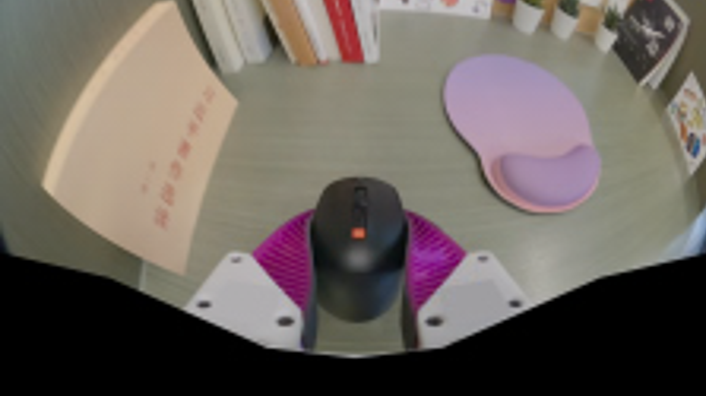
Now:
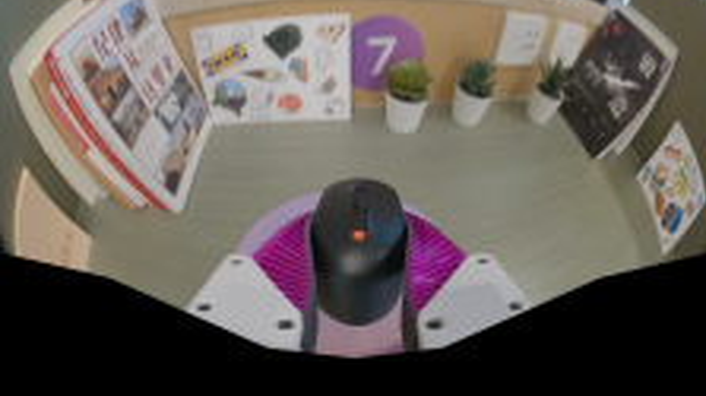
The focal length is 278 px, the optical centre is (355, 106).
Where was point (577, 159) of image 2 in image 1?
[627, 83]
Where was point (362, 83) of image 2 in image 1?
out of view
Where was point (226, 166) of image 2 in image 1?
[405, 35]
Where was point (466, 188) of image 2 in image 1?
[572, 72]
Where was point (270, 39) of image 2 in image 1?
out of view
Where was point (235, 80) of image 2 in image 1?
out of view
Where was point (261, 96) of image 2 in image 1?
out of view
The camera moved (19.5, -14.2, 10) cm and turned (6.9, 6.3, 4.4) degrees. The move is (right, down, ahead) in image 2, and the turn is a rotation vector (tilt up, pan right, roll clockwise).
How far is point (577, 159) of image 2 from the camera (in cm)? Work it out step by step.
In image 1: (627, 83)
Lens distortion: too large to triangulate
Estimated depth ≈ 33.7 cm
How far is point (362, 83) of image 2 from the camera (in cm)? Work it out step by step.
In image 1: out of view, so can't triangulate
Estimated depth ≈ 40.0 cm
